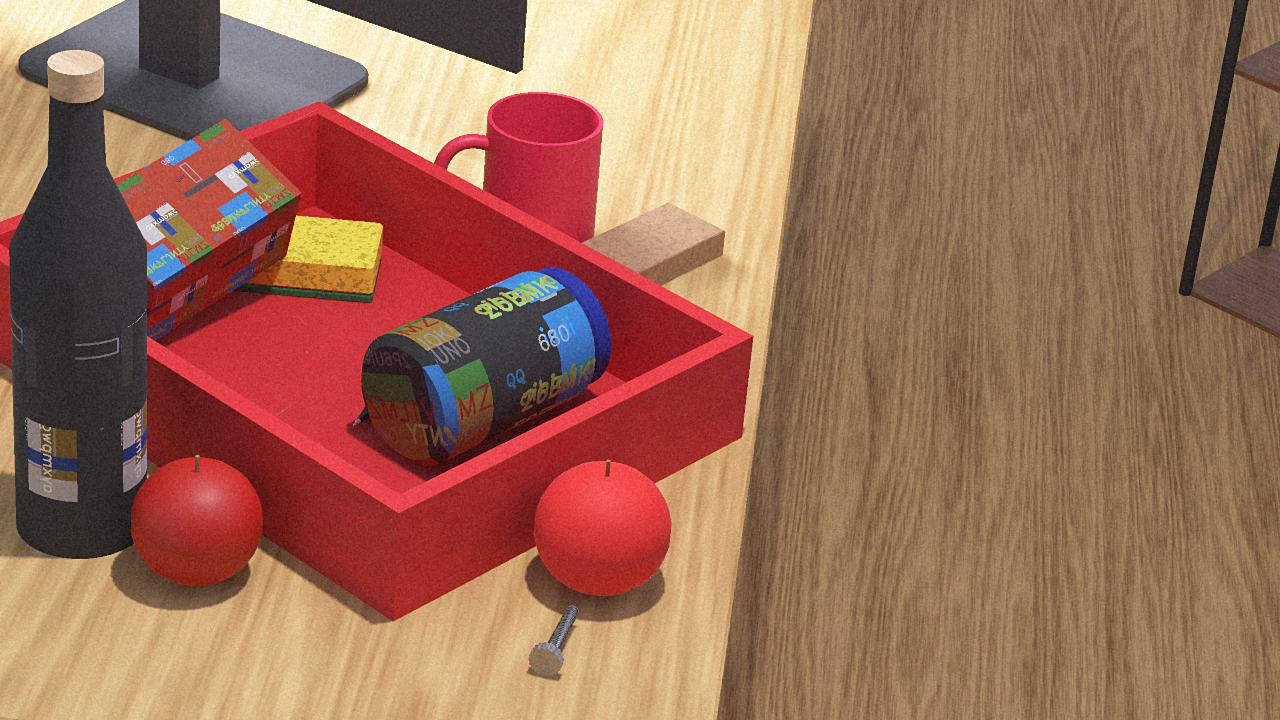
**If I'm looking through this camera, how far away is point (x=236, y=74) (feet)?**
7.8

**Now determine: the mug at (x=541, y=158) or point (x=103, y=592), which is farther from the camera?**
mug at (x=541, y=158)

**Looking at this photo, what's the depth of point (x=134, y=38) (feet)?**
8.0

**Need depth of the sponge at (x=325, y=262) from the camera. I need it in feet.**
7.0

